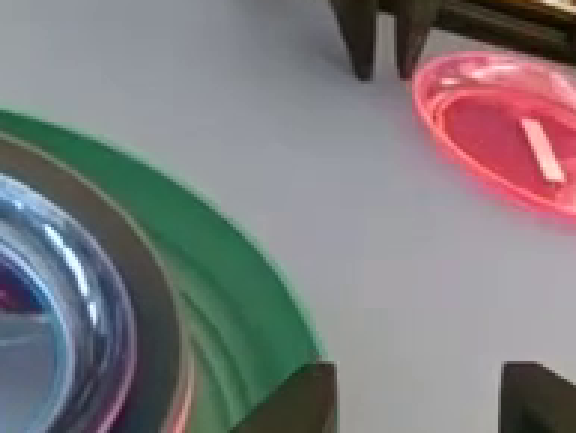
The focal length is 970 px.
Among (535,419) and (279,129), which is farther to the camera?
(279,129)

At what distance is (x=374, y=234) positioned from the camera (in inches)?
16.91

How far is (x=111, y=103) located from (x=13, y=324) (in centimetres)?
19.4

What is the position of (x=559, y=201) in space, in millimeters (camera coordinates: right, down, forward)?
(141, -7, 496)

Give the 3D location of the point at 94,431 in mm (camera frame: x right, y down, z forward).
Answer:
(-49, 55, 246)

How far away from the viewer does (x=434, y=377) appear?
1.184ft

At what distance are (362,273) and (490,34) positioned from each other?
0.307 metres

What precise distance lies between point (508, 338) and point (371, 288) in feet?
0.199

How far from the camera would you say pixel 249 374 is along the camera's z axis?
29.5cm

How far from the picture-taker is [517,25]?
0.658 m

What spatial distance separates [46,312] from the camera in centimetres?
28.5

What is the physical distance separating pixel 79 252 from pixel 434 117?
0.914 feet

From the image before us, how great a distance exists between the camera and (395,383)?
35.3cm

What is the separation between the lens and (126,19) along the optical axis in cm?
53.0

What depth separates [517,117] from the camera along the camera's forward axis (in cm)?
56.5

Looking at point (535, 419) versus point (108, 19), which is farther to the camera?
point (108, 19)

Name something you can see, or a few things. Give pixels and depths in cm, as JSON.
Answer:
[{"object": "large dark green plate", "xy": [213, 288], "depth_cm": 31.4}]
